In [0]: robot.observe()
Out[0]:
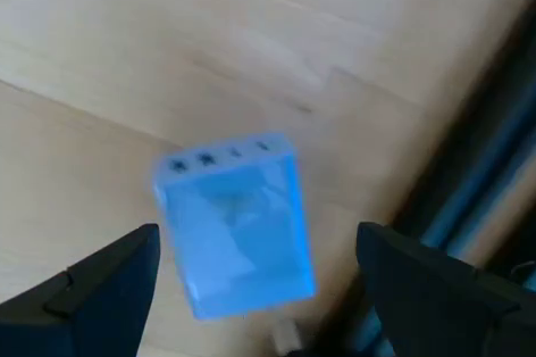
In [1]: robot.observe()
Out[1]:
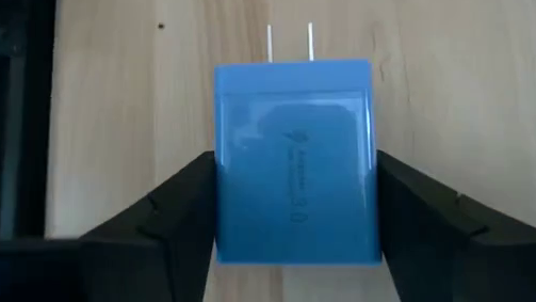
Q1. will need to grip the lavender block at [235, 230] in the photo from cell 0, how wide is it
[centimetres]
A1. 4.6

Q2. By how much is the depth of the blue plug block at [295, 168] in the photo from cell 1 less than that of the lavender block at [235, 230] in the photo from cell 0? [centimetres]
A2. 3.0

